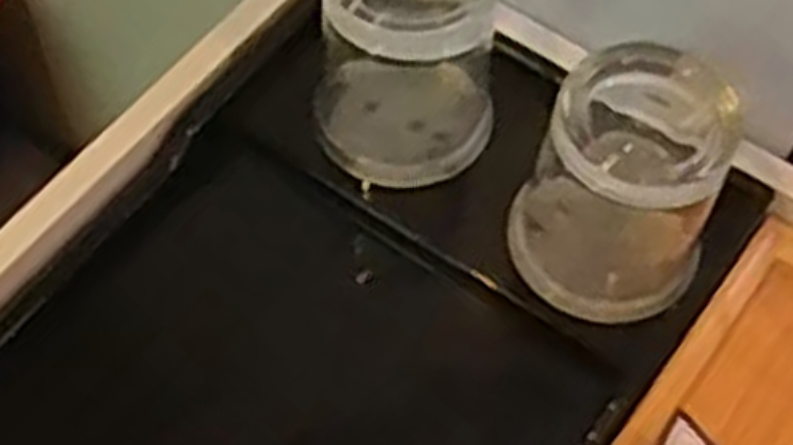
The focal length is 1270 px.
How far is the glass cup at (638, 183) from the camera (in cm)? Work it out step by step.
Endpoints: (678, 50), (572, 317)
Actual size ≈ 11.3 cm
Size in the image = √((678 - 572)² + (317 - 50)²) = 287 px
Depth = focal length × actual size / size in the image = 1270 × 11.3 / 287 = 50.0 cm
